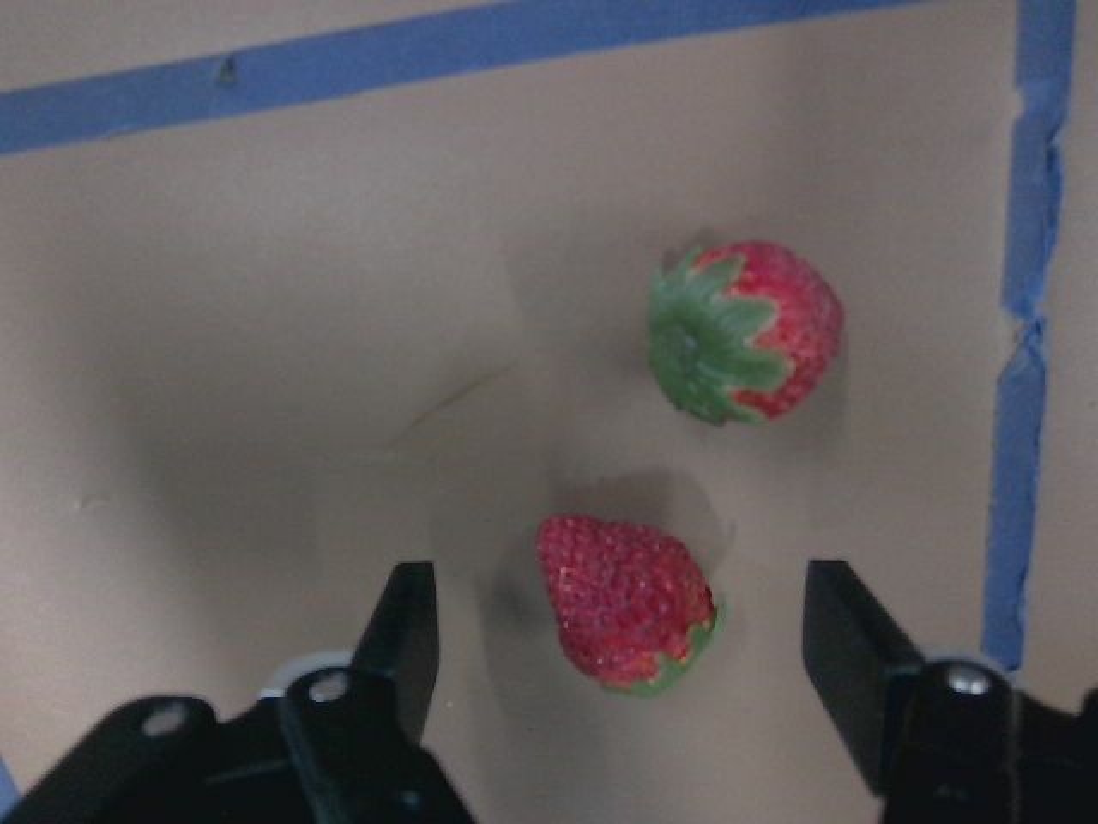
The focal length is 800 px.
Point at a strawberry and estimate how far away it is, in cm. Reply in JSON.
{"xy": [745, 321], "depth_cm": 12.3}
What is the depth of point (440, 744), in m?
0.186
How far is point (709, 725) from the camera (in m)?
0.186
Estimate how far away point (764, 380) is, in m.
0.125
